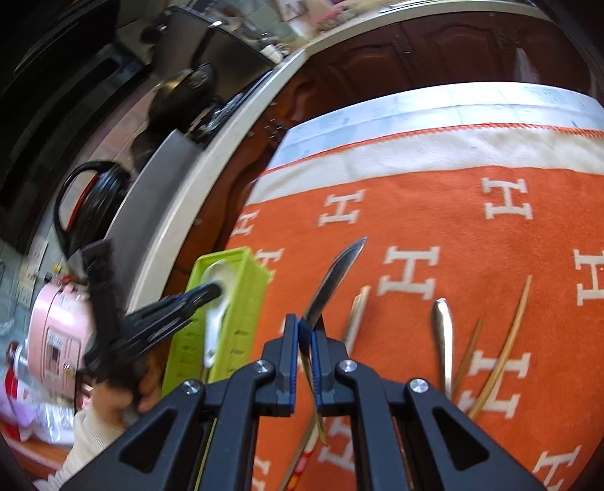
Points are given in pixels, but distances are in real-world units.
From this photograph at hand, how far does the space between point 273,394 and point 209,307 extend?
217 mm

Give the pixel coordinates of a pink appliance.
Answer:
(56,332)

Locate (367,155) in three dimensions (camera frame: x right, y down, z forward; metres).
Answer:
(0.081, -0.131, 0.259)

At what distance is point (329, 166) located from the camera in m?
0.29

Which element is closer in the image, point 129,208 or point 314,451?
point 314,451

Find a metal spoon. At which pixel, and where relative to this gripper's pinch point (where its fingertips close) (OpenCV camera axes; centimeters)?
[335,272], offset (1.5, -3.1, -1.9)

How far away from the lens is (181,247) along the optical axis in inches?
14.26

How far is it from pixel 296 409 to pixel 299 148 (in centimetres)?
38.8

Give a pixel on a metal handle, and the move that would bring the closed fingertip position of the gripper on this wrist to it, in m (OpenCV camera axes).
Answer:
(441, 332), offset (0.096, 0.014, 0.005)

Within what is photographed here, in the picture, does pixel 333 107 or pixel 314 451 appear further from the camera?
pixel 333 107

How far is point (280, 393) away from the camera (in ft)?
0.23

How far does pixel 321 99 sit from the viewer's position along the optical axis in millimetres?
655

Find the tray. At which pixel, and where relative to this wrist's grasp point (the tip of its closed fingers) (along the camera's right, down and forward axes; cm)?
(245, 286), offset (-6.0, -0.9, 10.3)

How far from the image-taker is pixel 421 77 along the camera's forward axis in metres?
0.52

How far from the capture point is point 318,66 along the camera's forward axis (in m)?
0.62

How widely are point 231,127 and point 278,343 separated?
458 millimetres

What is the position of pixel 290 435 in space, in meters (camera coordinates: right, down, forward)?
(-0.011, 0.156, 0.162)

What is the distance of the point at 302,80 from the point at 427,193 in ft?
2.16

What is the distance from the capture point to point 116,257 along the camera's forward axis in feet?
0.99

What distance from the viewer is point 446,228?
0.538ft

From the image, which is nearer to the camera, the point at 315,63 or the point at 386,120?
the point at 386,120
